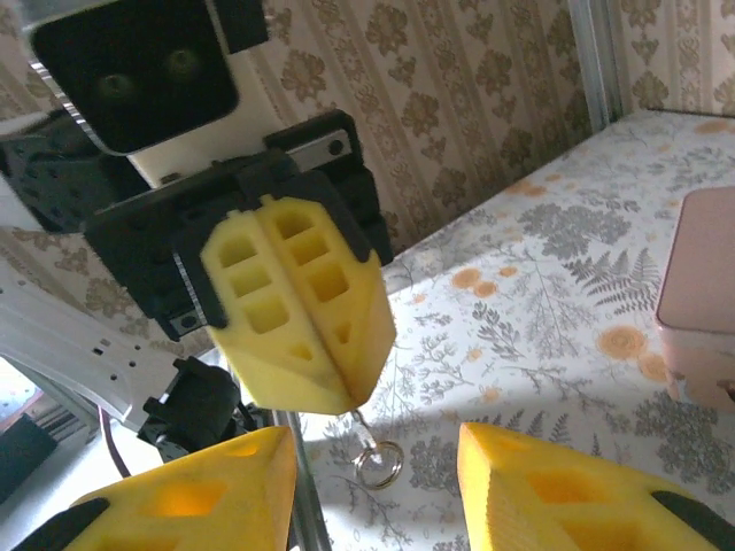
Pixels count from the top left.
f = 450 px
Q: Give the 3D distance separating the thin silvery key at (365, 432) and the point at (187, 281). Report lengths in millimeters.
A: 363
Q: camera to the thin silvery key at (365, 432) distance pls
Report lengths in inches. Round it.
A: 18
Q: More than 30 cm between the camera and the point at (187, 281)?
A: no
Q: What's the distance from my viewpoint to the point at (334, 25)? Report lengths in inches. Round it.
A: 25
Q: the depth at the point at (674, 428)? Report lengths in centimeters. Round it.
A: 34
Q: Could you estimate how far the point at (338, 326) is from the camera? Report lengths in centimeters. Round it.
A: 12
